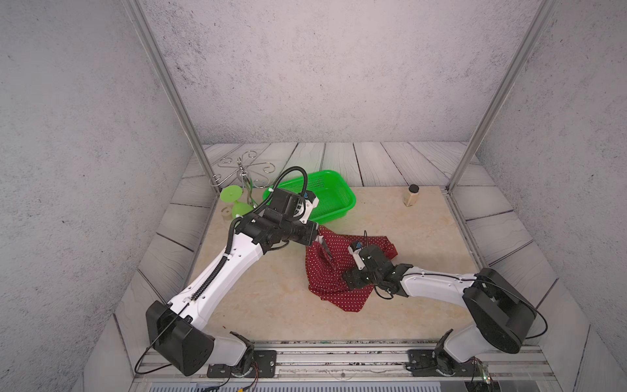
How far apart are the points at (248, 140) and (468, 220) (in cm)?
106.3
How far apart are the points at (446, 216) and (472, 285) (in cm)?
69.9
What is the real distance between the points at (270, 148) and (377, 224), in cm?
58.7
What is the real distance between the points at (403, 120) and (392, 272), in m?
0.642
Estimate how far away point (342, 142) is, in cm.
108.4
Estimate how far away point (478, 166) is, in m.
1.062
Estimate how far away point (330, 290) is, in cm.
88.1
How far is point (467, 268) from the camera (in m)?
0.965
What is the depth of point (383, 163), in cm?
117.1
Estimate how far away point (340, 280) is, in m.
0.904
